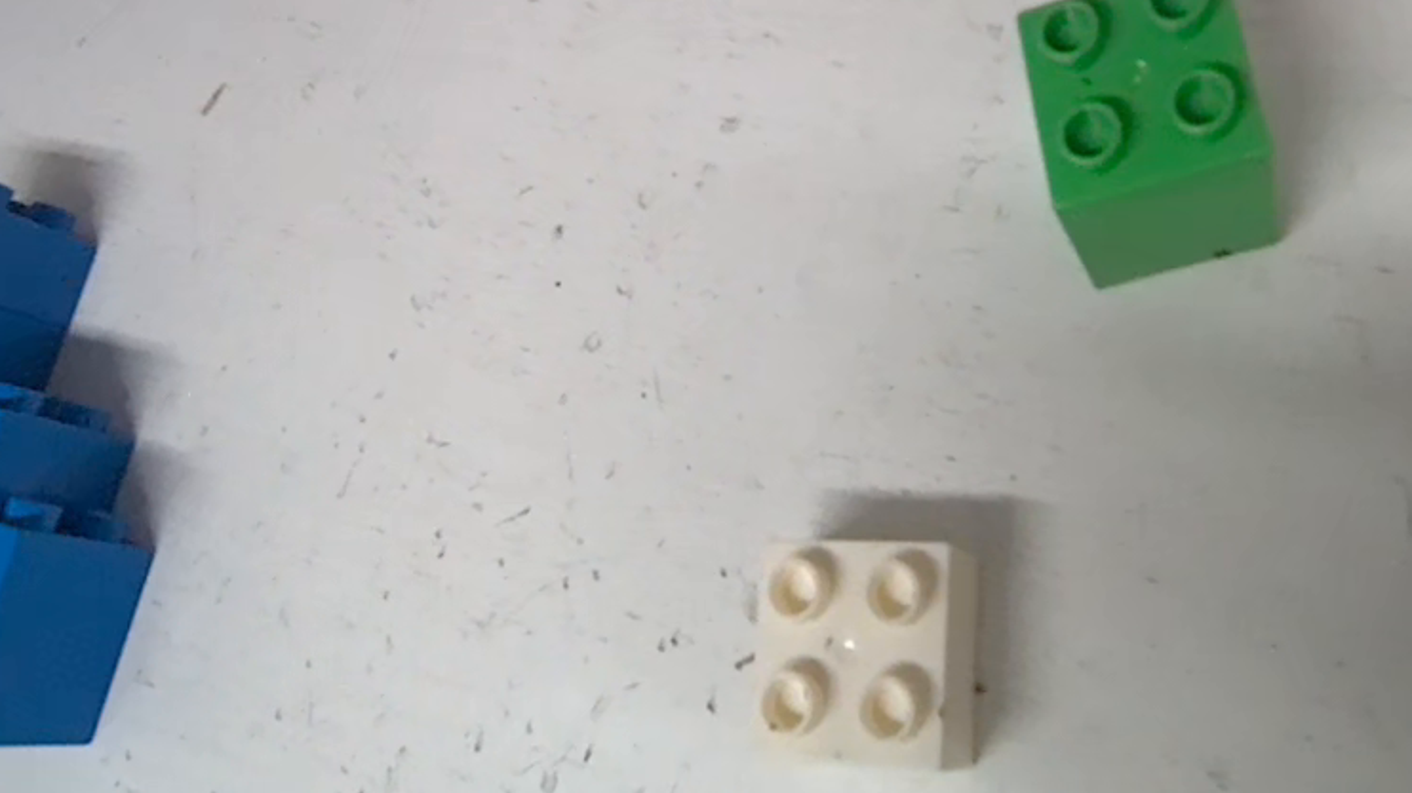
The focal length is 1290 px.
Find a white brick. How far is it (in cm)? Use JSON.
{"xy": [872, 651], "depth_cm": 19.7}
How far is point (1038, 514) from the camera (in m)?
0.215
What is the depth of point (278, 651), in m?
0.256
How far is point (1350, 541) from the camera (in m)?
0.199
